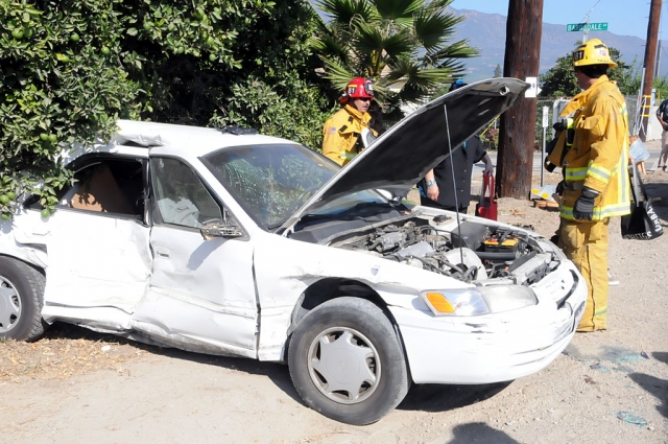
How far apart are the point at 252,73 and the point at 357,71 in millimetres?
2023

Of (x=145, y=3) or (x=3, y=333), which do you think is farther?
(x=145, y=3)

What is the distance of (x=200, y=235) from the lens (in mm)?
4316

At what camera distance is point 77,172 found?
16.4ft

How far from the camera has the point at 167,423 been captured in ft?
12.6

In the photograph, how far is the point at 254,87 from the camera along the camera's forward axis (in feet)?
25.6

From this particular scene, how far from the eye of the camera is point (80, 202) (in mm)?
5012

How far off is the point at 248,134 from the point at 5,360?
2.39 m

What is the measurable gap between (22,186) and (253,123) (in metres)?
3.55

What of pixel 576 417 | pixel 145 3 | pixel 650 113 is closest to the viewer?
pixel 576 417

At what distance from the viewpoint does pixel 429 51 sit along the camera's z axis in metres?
9.73

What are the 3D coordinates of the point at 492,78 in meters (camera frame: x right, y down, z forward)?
(0.96, -0.87, 4.12)

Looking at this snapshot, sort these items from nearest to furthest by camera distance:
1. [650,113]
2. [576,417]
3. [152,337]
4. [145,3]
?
[576,417] → [152,337] → [145,3] → [650,113]

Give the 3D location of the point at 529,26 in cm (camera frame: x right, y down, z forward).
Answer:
(297, -296, 1024)

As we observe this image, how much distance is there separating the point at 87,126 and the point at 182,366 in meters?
1.84

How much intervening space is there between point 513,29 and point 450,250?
22.9 ft

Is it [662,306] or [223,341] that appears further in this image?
[662,306]

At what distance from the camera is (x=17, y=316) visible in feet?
16.2

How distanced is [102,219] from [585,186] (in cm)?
348

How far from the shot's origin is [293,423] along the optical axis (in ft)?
12.7

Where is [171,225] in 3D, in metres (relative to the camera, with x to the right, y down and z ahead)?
(-1.08, 0.02, 4.50)

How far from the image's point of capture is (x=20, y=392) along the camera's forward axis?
4293 mm

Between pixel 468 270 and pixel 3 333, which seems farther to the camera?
pixel 3 333
